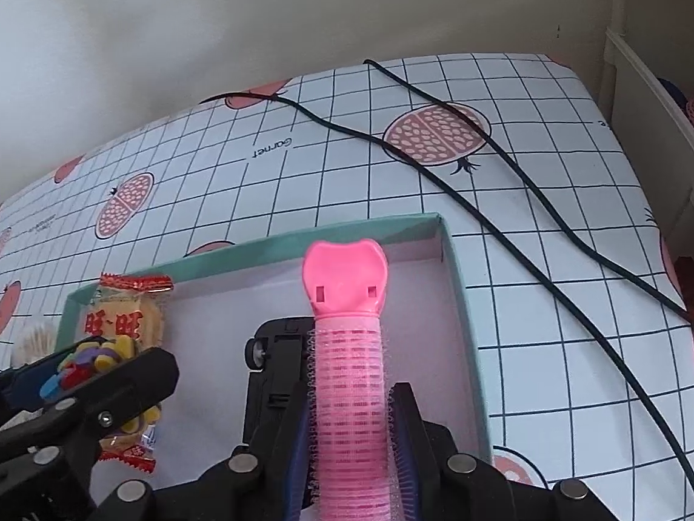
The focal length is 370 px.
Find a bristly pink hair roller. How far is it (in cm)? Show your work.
Position in the image: (345, 279)
Edges: (315, 410), (387, 409)
Apparent size = √((387 − 315)² + (410 − 409)²) = 72 px
True size ≈ 2.1 cm
Depth = focal length × true size / apparent size = 370 × 2.1 / 72 = 10.8 cm
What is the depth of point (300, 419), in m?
0.099
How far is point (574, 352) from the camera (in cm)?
13.7
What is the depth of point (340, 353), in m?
0.111
